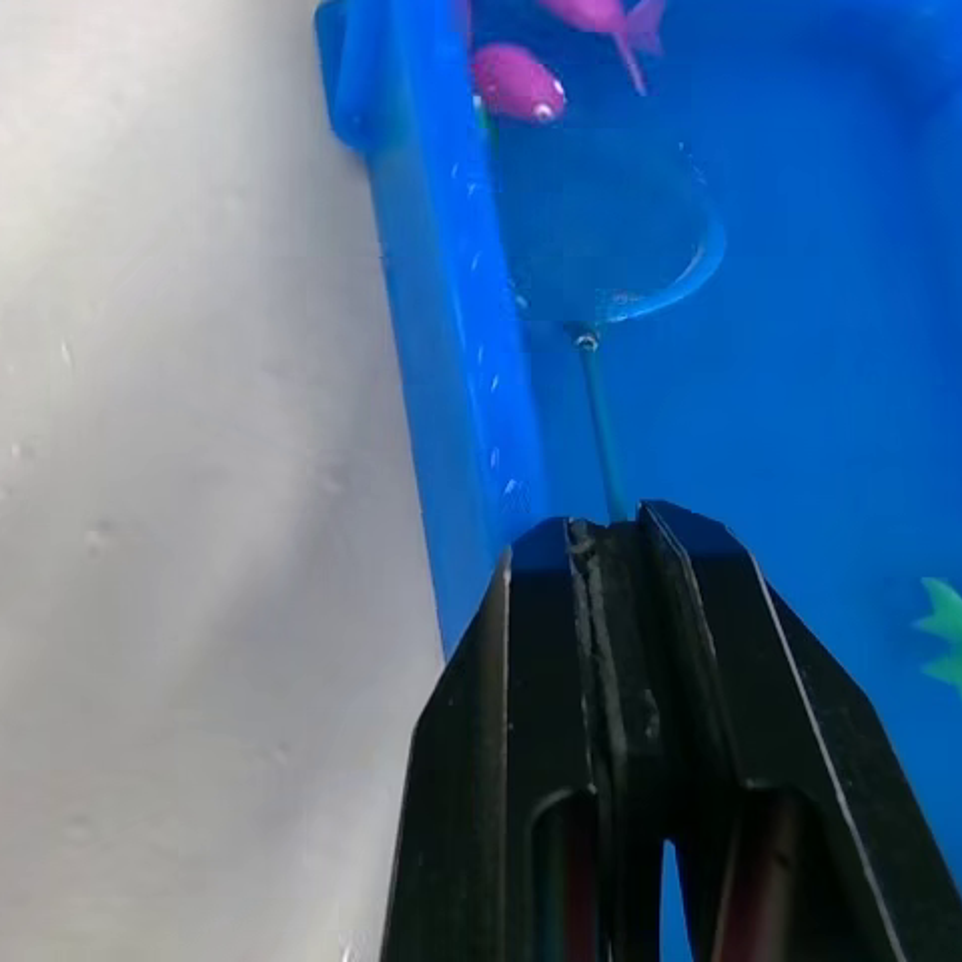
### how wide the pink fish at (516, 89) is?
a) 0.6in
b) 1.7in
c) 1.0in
a

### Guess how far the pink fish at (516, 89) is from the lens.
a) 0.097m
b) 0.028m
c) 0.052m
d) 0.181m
d

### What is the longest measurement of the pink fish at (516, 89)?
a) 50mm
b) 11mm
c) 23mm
c

